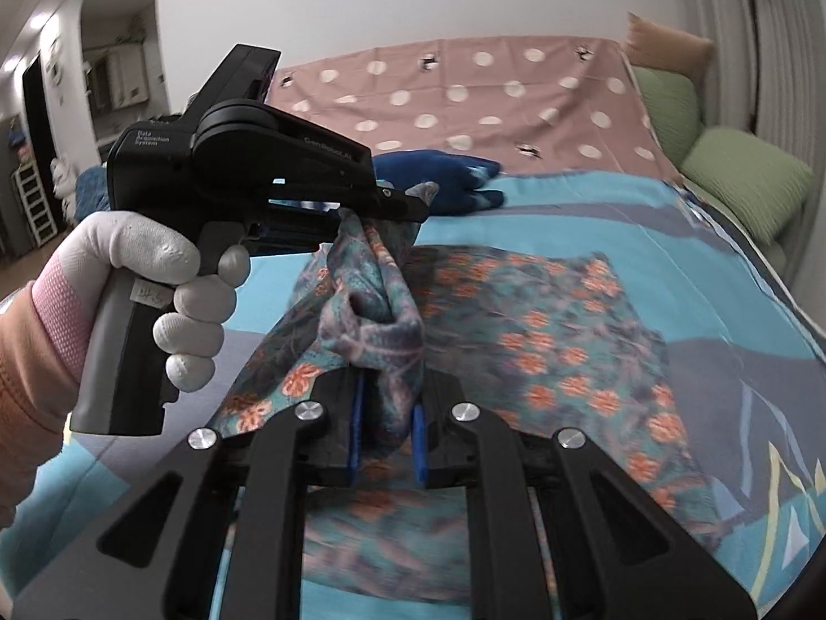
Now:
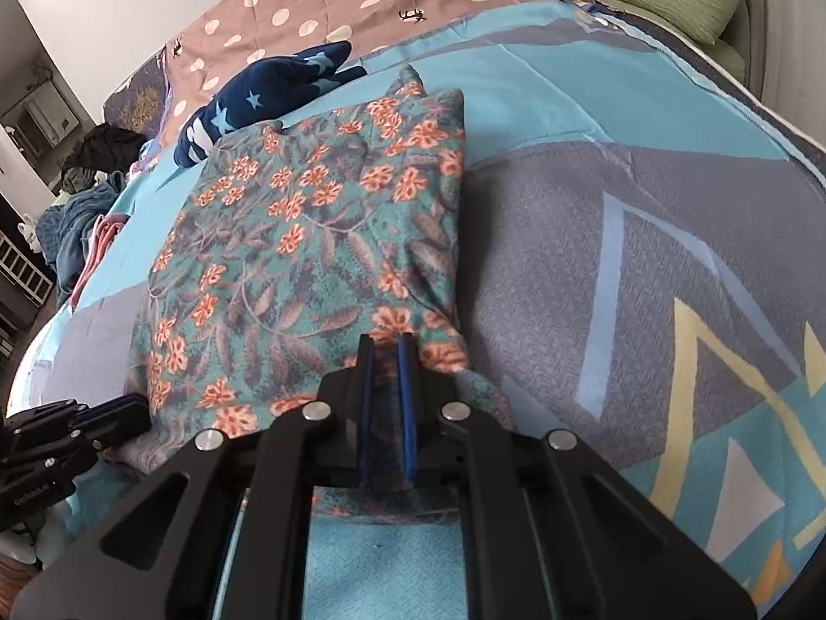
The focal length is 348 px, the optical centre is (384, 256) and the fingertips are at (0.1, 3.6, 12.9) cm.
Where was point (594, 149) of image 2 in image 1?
[726, 346]
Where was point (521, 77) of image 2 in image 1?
[671, 269]
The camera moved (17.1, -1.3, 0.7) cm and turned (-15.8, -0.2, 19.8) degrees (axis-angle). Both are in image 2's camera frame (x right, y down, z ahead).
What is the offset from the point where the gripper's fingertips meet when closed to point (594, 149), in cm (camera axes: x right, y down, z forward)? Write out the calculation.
Match in image 1: (726, 346)
Lens distortion: too large to triangulate
Depth by eye ≈ 16.8 cm
Right of the camera ≈ 12.2 cm
Down from the camera ≈ -6.2 cm
From the fingertips = (right, down, depth) - fingertips = (12.2, -6.2, 16.8) - (0.1, 3.6, 12.9) = (12.1, -9.8, 3.9) cm
Between the fingers? no
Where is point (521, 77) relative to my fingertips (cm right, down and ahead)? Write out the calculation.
Match in image 1: (671, 269)
Lens distortion: too large to triangulate
Depth by eye ≈ 26.0 cm
Right of the camera ≈ 12.1 cm
Down from the camera ≈ -15.8 cm
From the fingertips = (right, down, depth) - fingertips = (12.1, -15.8, 26.0) - (0.1, 3.6, 12.9) = (12.0, -19.4, 13.1) cm
Between the fingers? no
